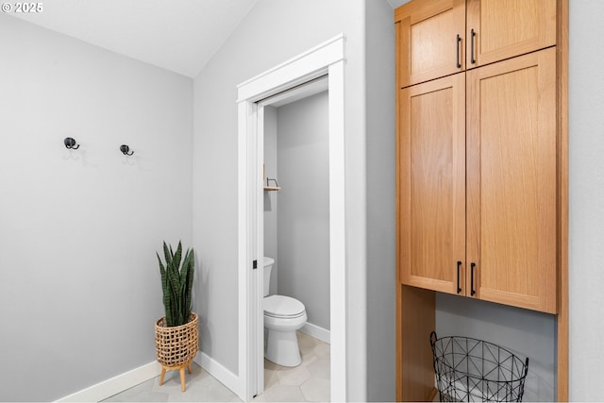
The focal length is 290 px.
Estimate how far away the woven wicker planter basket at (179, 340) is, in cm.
193.6
